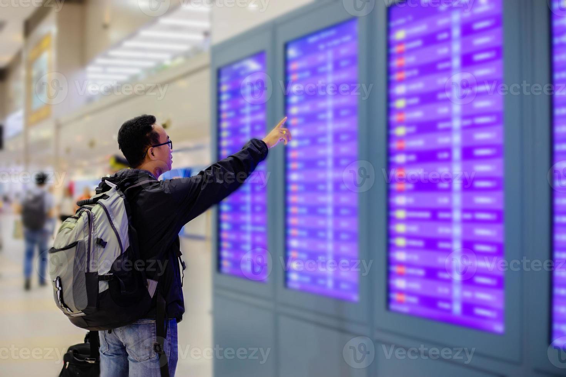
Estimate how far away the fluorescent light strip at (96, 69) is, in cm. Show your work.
Edge pixels: (86, 69), (103, 69)
True size ≈ 31.2 cm
Size in pixels = 103 - 86 = 17 px
Focal length ≈ 490 px
Depth = focal length · true size / size in pixels = 490 · 31.2 / 17 = 899.3 cm
